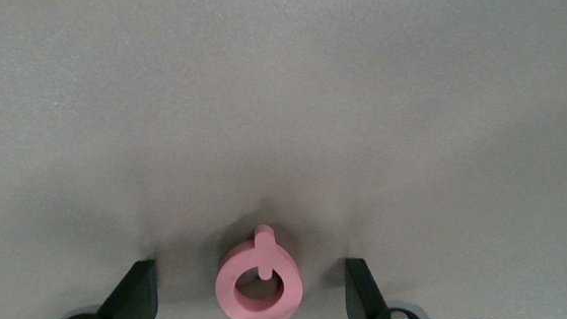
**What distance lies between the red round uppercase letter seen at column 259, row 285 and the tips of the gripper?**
0.008 m

